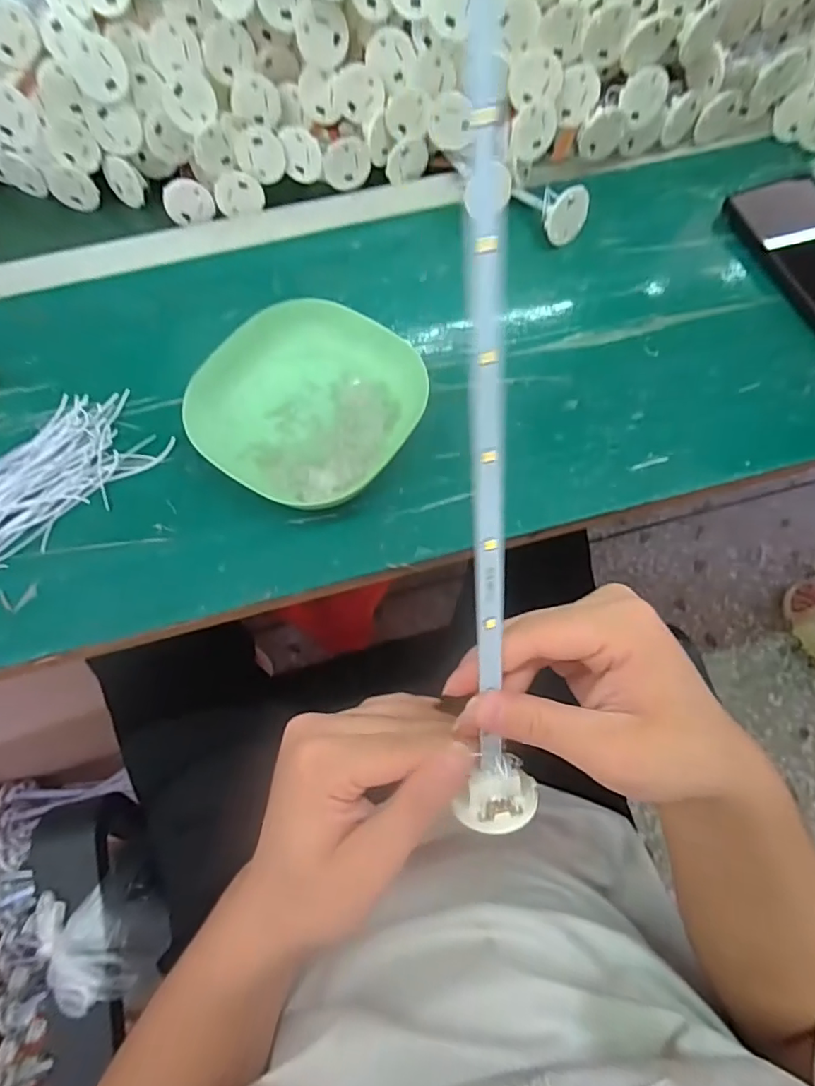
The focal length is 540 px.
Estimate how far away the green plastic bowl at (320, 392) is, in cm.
36.1
